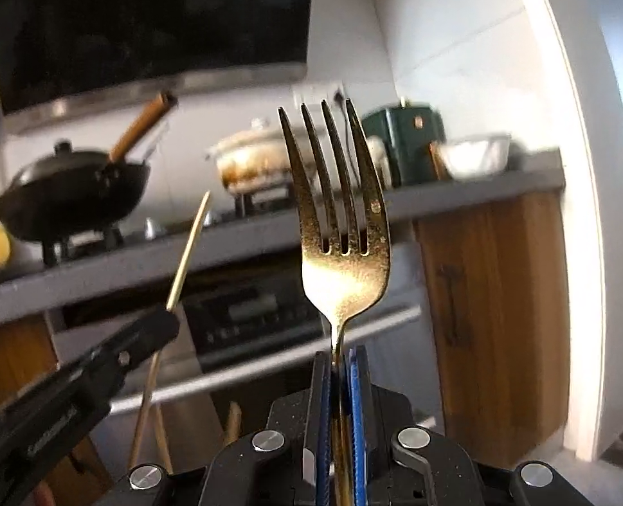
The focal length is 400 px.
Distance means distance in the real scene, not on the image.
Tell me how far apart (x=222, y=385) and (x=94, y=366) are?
38.8 cm

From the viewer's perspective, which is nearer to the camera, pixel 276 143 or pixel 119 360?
pixel 119 360

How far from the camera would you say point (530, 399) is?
2.619ft

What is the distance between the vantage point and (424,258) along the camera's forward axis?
66.0 centimetres

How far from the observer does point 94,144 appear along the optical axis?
3.188ft

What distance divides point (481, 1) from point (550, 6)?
0.227 meters

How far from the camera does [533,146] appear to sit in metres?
0.838

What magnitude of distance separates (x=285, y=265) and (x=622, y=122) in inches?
36.62

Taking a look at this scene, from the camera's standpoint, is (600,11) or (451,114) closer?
(451,114)

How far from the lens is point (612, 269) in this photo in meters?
0.738

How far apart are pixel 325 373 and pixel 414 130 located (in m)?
1.072

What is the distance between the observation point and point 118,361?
0.155m

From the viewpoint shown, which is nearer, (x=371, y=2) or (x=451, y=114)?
(x=451, y=114)

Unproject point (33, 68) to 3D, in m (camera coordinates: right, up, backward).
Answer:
(-0.742, 0.486, -0.768)

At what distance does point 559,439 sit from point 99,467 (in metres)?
1.113

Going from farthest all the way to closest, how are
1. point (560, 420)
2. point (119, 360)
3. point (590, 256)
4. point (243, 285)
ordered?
point (560, 420) → point (590, 256) → point (243, 285) → point (119, 360)

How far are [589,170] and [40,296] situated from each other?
3.340 ft

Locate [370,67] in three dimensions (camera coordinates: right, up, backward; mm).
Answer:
(194, 642, -1251)

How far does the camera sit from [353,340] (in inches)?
21.96

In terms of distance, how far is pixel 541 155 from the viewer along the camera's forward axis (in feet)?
2.654

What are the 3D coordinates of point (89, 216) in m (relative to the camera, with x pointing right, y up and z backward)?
(-0.413, 0.070, -0.650)

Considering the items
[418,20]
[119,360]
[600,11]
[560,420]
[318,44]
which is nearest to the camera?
[119,360]

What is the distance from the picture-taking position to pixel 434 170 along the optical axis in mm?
1084
